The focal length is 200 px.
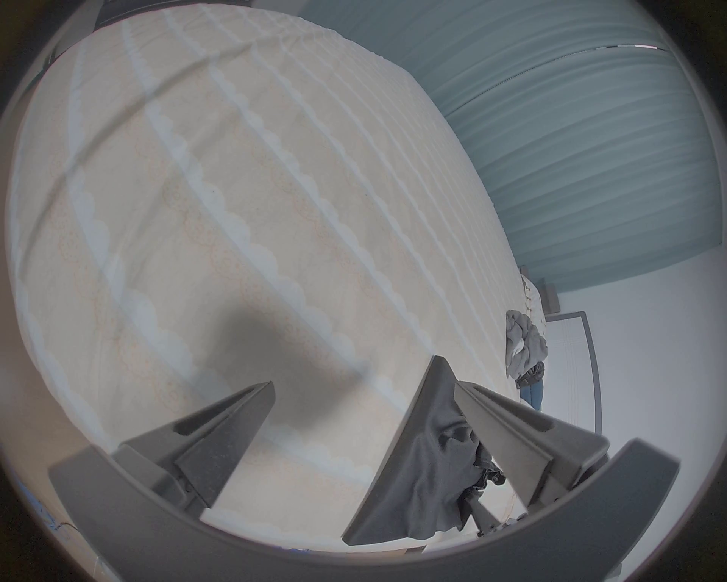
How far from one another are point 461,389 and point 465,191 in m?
0.627

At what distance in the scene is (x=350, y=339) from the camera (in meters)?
0.157

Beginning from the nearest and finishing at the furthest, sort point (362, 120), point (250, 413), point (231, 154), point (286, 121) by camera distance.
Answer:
1. point (250, 413)
2. point (231, 154)
3. point (286, 121)
4. point (362, 120)

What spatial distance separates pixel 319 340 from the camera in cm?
13.8

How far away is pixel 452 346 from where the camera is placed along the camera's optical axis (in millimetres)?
266

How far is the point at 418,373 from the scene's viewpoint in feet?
0.670

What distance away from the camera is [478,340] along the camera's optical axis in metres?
0.340

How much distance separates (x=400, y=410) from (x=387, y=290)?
121mm

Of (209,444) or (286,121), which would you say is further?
(286,121)

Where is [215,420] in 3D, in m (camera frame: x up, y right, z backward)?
(-0.044, -0.051, -0.050)

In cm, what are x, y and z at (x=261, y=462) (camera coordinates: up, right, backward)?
(-10.4, -6.2, -8.8)

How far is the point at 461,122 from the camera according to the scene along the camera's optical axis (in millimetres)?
938

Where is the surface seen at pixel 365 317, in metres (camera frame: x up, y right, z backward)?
(-0.022, 0.002, -0.171)

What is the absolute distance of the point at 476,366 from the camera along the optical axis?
12.62 inches

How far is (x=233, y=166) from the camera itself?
0.114 meters

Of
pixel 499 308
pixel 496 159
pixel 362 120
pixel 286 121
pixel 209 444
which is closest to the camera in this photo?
pixel 209 444

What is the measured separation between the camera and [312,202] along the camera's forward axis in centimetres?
15.7

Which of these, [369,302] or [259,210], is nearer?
[259,210]

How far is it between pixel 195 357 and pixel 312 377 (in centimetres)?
7.5

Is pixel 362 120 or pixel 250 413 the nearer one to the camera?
pixel 250 413

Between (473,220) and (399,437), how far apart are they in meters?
0.550

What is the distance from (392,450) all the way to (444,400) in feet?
0.275

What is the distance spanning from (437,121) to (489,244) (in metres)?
0.550
